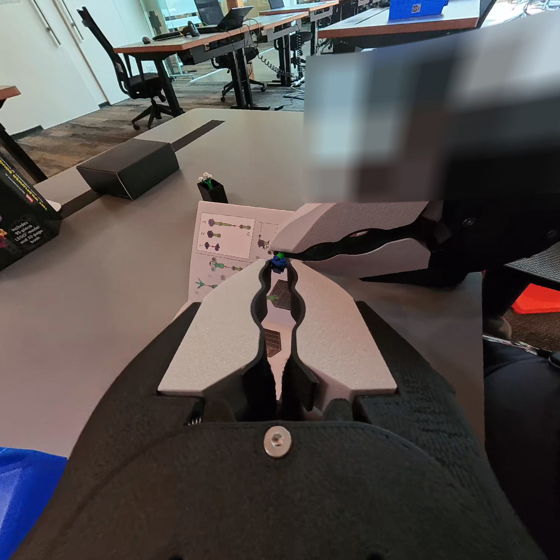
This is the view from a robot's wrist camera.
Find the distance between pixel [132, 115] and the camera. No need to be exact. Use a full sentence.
The z-distance from the camera to pixel [132, 115] is 134 in.
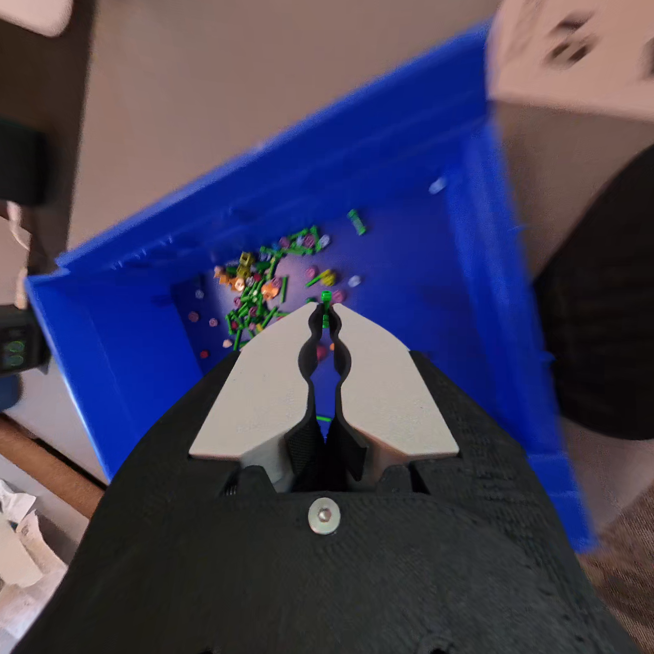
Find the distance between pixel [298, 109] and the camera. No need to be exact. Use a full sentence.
The z-distance from the camera to pixel [298, 109] is 8 in.
